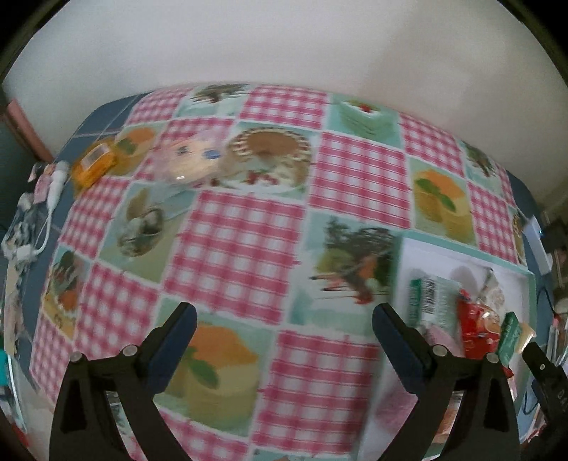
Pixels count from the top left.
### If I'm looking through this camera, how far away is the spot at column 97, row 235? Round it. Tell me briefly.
Its depth is about 8 in.

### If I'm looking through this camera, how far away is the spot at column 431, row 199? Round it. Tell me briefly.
Its depth is about 9 in.

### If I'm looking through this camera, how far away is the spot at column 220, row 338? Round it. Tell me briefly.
Its depth is about 7 in.

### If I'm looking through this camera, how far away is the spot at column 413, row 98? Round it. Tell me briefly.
Its depth is about 10 in.

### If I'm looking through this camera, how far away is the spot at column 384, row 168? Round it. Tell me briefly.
Its depth is about 10 in.

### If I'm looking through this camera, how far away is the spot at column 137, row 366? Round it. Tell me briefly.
Its depth is about 2 in.

